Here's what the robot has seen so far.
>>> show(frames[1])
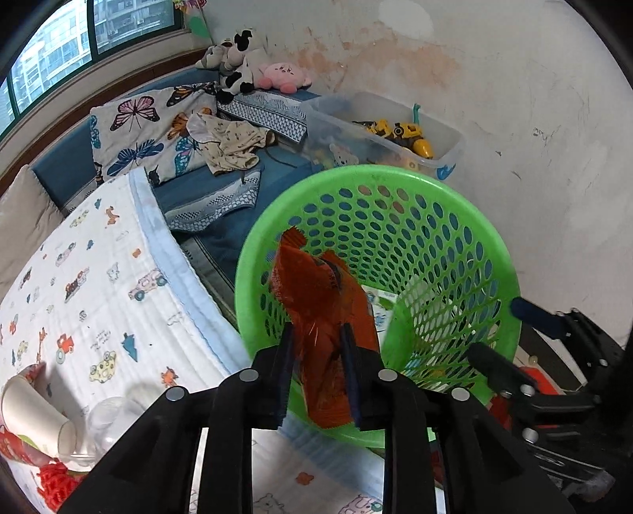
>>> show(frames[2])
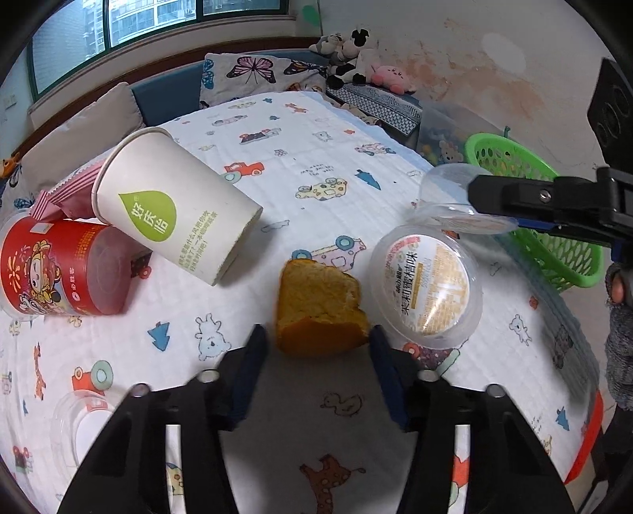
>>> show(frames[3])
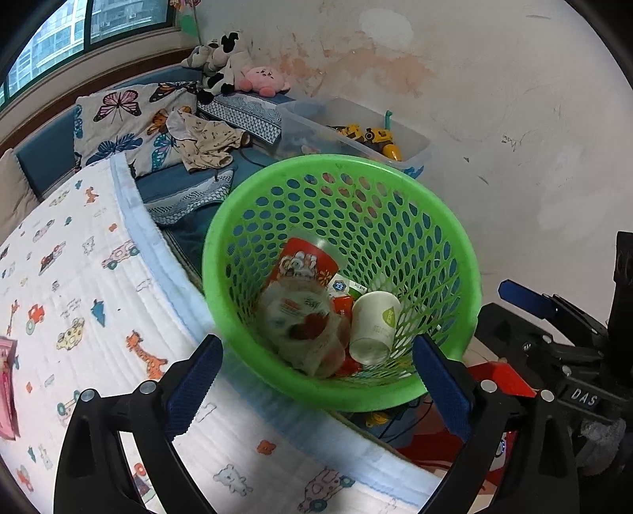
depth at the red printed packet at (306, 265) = 28.5 cm
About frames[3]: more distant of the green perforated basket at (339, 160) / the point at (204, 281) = the green perforated basket at (339, 160)
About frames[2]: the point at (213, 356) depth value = 11.7 cm
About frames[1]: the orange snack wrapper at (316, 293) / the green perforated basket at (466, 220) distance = 21.4 cm
